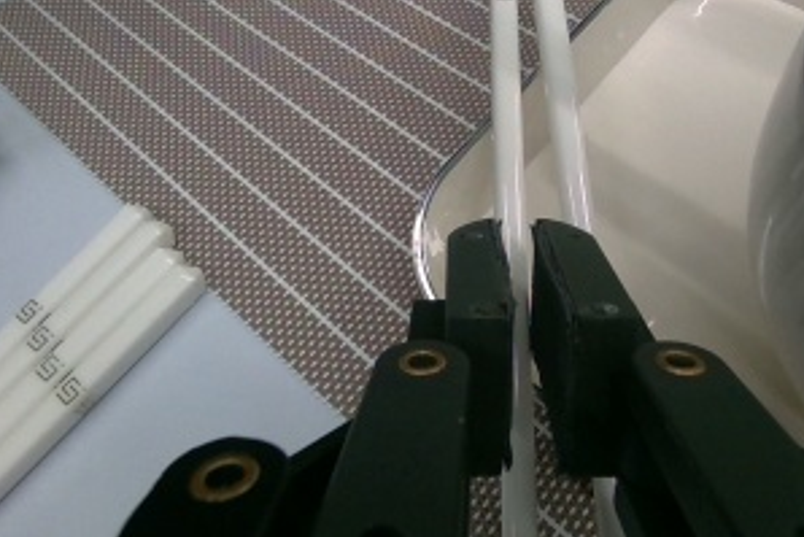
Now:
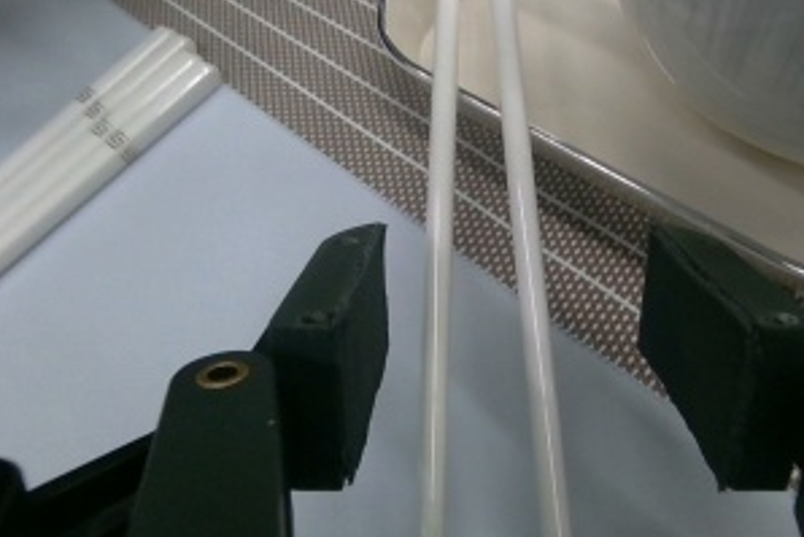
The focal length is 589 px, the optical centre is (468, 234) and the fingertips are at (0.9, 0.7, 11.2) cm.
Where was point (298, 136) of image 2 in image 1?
[298, 374]
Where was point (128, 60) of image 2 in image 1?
[86, 256]
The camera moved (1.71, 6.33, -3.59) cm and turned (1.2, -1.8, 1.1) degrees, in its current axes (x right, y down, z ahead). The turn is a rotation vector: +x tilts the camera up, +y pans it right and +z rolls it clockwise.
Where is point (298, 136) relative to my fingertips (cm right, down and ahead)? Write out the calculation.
Same point in image 1: (298, 374)
Lens distortion: small
With the camera's turn undone = (298, 374) rotated by (-1.2, 1.8, -1.1) degrees = (320, 389)
Disparity in y = 389 - 136 = 253 px
Pixels from centre = 389 - 234 = 155 px
Depth = (focal length · move down - pixels from centre · move ahead) / disparity = (589 · 6.33 - 155 · (-3.59)) / 253 = (3728.37 - (-556.45)) / 253 = 4284.82 / 253 = 16.9 cm
Right of the camera = (x - centre x) · depth / focal length = (298 - 468) · 16.9 / 589 = -4.9 cm
Down from the camera = (y - centre y) · depth / focal length = (136 - 234) · 16.9 / 589 = -2.8 cm
Offset = (right, down, depth) - fingertips = (-4.9, -2.8, 16.9) - (0.9, 0.7, 11.2) = (-5.8, -3.5, 5.7) cm
Between the fingers? no
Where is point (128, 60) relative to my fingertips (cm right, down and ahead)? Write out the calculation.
Same point in image 1: (86, 256)
Lens distortion: small
With the camera's turn undone = (86, 256) rotated by (-1.2, 1.8, -1.1) degrees = (112, 275)
Disparity in y = 275 - 60 = 215 px
Pixels from centre = 275 - 234 = 41 px
Depth = (focal length · move down - pixels from centre · move ahead) / disparity = (589 · 6.33 - 41 · (-3.59)) / 215 = (3728.37 - (-147.19)) / 215 = 3875.56 / 215 = 18.0 cm
Right of the camera = (x - centre x) · depth / focal length = (128 - 468) · 18.0 / 589 = -10.4 cm
Down from the camera = (y - centre y) · depth / focal length = (60 - 234) · 18.0 / 589 = -5.3 cm
Offset = (right, down, depth) - fingertips = (-10.4, -5.3, 18.0) - (0.9, 0.7, 11.2) = (-11.3, -6.0, 6.8) cm
Between the fingers? no
